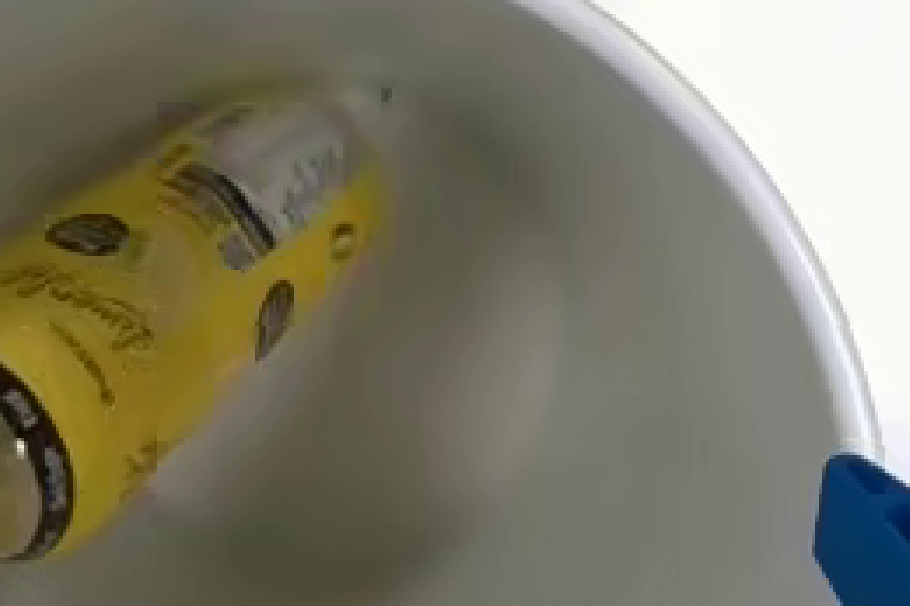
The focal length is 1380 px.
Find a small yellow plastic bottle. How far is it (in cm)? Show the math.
Location: (134, 331)
Endpoints: (13, 236), (163, 460)
Span in the image = √((163 − 13)² + (460 − 236)²) = 270 px
Physical span ≈ 6.0 cm
Depth = focal length × physical span ÷ span in the image = 1380 × 6.0 ÷ 270 = 30.7 cm
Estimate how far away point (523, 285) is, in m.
0.42
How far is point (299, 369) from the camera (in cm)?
42.8
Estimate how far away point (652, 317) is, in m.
0.31
